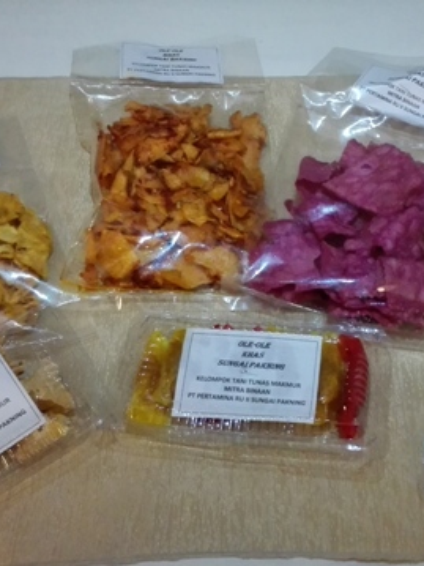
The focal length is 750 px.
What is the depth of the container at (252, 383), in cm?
43.6
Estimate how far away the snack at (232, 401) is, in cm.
43.6
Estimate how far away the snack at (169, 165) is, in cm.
53.7
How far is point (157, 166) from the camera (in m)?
0.515
